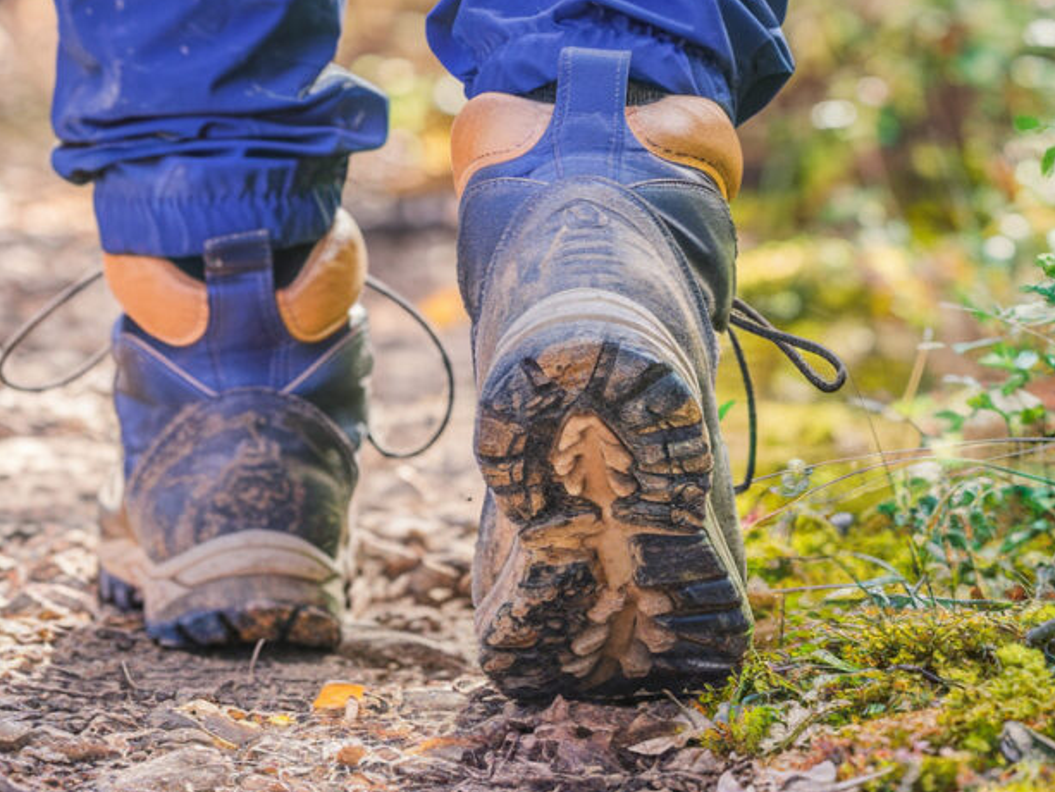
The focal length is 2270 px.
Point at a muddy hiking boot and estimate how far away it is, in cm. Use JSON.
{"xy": [603, 384], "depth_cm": 81.9}
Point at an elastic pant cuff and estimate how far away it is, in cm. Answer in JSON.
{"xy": [604, 35], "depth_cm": 91.3}
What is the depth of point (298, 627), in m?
1.040
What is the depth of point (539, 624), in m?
0.884
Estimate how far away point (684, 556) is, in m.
0.863
